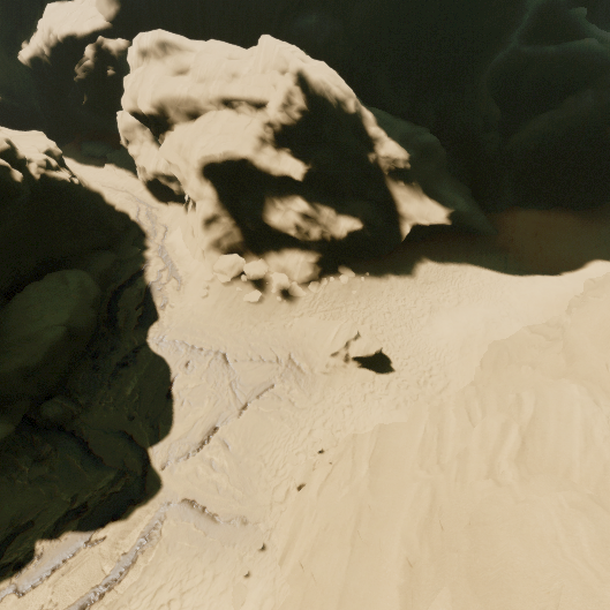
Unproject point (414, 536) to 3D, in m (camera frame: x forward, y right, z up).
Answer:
(10.53, 3.00, -6.29)

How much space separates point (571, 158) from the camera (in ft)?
92.2

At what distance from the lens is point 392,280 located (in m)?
24.7

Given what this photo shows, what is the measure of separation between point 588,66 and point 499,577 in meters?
38.8

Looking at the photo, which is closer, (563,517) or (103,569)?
(563,517)

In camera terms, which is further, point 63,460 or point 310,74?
point 310,74

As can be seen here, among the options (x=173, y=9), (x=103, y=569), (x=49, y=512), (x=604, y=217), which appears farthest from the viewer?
(x=604, y=217)

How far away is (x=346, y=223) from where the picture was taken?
23369 millimetres

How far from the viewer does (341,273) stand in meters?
23.7

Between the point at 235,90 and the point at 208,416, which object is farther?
the point at 235,90

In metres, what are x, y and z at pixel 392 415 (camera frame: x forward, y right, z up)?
(16.88, 3.93, -4.89)

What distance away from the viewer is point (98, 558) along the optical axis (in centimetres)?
1229

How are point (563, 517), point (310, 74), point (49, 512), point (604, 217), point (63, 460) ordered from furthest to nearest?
point (604, 217), point (310, 74), point (63, 460), point (49, 512), point (563, 517)

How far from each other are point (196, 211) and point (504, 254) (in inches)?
908

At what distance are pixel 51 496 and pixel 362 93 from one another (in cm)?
3249

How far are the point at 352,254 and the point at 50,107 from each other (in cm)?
3225

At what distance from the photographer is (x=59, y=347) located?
1599cm

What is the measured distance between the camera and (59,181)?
17504mm

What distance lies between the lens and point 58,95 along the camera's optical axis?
3291 cm

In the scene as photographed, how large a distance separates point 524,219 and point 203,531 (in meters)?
30.6

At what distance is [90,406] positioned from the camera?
52.0 ft

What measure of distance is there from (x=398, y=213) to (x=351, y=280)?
6467mm

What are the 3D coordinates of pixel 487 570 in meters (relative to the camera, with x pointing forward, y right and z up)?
(6.89, 3.25, -4.69)
